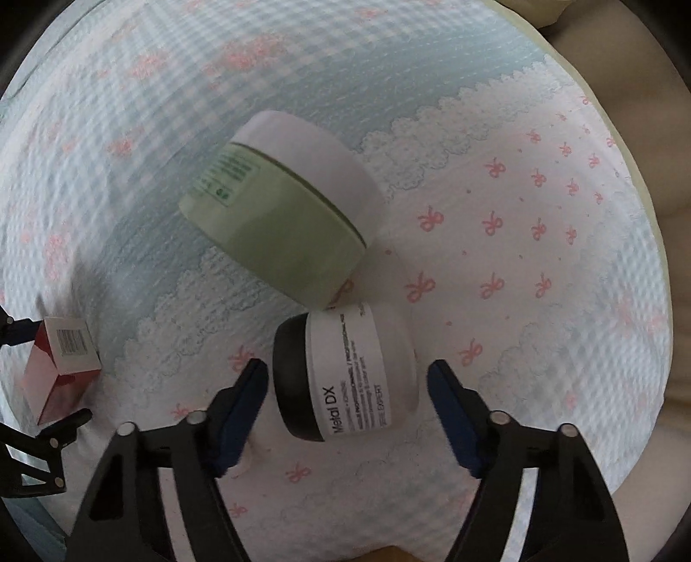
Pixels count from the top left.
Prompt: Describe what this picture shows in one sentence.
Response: A black gripper's fingers are on either side of a white jar with a black lid, next to a green jar with a white lid, on patterned fabric with a small red and white box at the left edge.

Prompt: Not the pixel distance, the real one: how far is the white lid at pixel <317, 167> from the black lid at pixel <293, 378>, in metres? Leave out the unit.
Response: 0.067

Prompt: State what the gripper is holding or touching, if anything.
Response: Nothing clearly held; its open fingers are around a white jar

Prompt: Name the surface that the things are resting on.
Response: Pale fabric with checks, lace and pink bows

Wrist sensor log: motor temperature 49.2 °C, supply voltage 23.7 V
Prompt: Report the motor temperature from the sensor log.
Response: 49.2 °C

